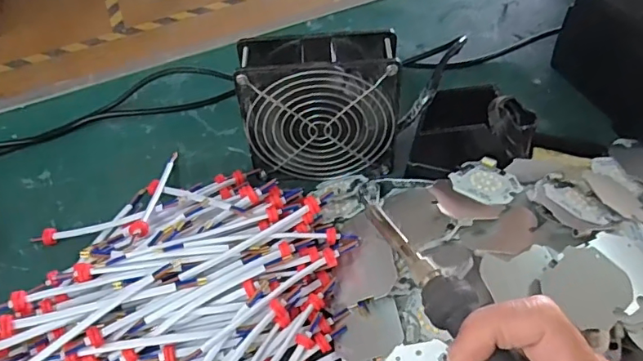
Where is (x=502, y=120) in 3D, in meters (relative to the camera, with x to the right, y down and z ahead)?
(0.133, -0.044, 0.379)

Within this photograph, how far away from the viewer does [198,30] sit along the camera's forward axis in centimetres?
185.5

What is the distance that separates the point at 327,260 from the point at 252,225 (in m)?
0.060

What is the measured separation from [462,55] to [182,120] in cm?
29.9

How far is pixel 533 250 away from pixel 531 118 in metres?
0.109

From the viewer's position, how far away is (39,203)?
1.453 feet

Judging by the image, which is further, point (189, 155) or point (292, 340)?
point (189, 155)

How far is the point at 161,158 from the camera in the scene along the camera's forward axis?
47.4cm

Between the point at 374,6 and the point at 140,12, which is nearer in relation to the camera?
the point at 374,6

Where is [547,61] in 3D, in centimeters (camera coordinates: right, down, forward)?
(22.9, -12.0, 52.7)

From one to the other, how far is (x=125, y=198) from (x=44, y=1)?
2057mm

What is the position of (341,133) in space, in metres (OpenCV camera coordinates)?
(0.016, -0.036, 0.401)

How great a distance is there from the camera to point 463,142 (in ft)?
1.344

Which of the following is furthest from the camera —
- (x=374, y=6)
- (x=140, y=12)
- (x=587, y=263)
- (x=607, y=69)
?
(x=140, y=12)

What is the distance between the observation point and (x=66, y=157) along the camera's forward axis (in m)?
0.481

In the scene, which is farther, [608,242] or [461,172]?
[461,172]

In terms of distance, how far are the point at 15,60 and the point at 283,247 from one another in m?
1.881

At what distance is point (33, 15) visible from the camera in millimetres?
2044

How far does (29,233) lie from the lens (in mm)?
419

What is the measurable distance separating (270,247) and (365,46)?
0.164 metres

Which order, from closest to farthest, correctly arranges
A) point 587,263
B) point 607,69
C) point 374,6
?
point 587,263
point 607,69
point 374,6

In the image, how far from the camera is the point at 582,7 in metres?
0.467

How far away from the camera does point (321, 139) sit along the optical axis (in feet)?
1.328
